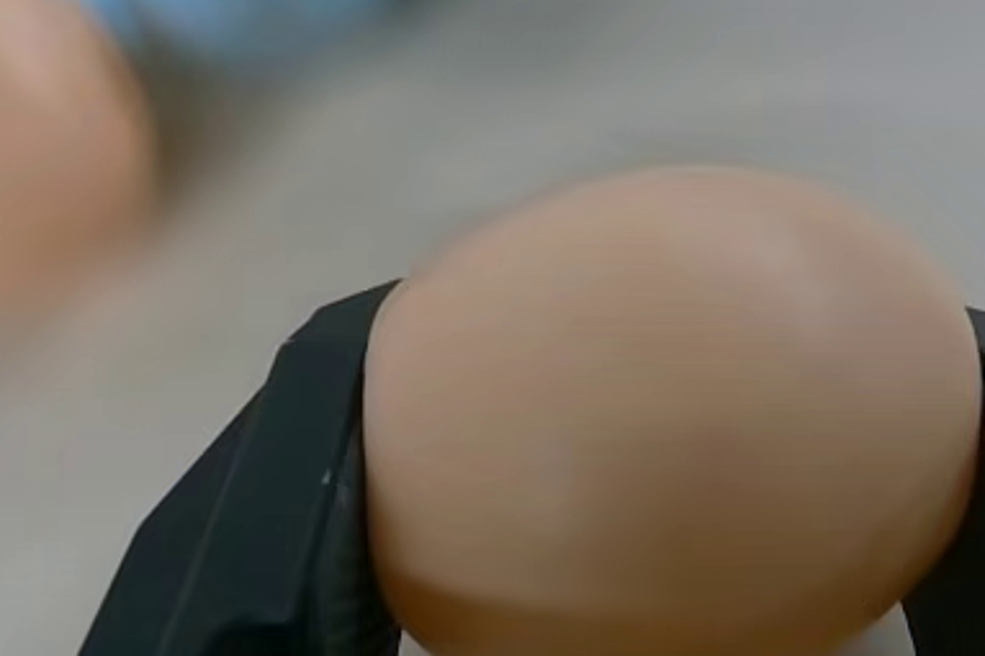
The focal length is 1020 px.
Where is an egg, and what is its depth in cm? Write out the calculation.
Pixel: (672, 402)
Opposite edges: (363, 438), (975, 438)
Size in pixels = 975 - 363 = 612 px
Real size ~ 4.2 cm
Depth = focal length * real size / size in pixels = 1020 * 4.2 / 612 = 7.0 cm
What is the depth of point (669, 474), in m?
0.064
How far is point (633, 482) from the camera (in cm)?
6.4
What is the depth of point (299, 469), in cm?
6.4
